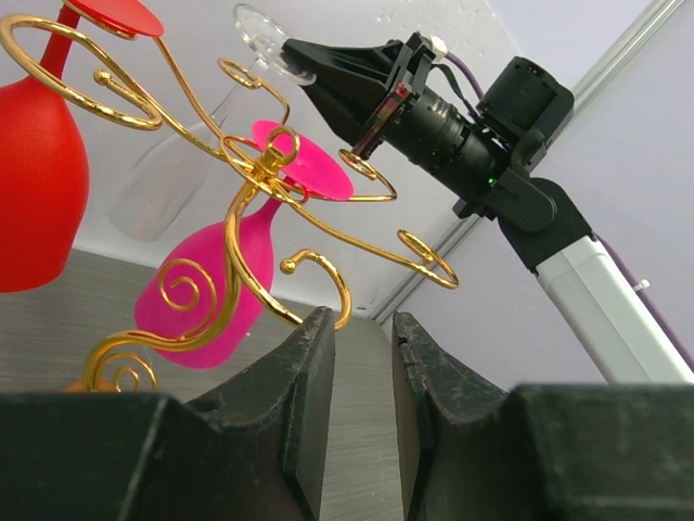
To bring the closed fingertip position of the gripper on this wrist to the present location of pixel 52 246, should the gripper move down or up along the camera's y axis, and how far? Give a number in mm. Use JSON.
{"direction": "up", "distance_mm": 27}

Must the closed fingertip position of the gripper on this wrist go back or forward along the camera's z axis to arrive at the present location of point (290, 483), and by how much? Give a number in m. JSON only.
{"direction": "back", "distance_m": 0.081}

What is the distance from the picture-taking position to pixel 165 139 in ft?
1.946

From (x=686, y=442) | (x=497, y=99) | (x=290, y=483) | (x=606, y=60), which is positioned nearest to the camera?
(x=686, y=442)

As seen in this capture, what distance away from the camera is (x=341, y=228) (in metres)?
0.840

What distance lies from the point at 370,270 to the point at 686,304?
55.0 cm

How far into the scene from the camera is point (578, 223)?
1.167ft

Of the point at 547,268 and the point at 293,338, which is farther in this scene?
the point at 547,268

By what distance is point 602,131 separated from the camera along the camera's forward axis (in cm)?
82.3

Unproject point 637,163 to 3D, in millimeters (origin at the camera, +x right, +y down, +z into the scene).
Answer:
(497, -166, 773)

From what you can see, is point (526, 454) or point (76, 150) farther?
point (76, 150)

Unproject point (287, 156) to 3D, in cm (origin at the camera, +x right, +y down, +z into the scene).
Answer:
(-3.1, -5.5, 25.0)

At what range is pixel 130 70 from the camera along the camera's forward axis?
531mm

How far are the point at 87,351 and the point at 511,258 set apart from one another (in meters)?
0.718

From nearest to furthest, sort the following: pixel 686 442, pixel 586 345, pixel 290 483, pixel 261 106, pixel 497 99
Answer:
pixel 686 442 → pixel 290 483 → pixel 586 345 → pixel 497 99 → pixel 261 106

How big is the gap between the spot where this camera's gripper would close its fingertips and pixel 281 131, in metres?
0.142

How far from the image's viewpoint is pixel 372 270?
0.968 meters

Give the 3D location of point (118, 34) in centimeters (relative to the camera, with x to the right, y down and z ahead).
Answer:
(-10.3, -10.2, 21.5)

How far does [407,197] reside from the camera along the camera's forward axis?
0.859 m

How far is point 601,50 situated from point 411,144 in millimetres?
638

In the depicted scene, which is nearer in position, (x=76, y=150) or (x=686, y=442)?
(x=686, y=442)

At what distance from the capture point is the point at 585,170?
83.1 cm

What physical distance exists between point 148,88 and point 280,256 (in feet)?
1.146

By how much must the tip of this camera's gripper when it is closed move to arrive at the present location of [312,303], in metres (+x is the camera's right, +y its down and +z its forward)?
(-0.071, 0.066, 0.786)

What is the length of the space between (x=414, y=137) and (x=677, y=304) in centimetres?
57.6

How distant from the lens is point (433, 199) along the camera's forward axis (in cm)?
89.1

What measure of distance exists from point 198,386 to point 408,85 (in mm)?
411
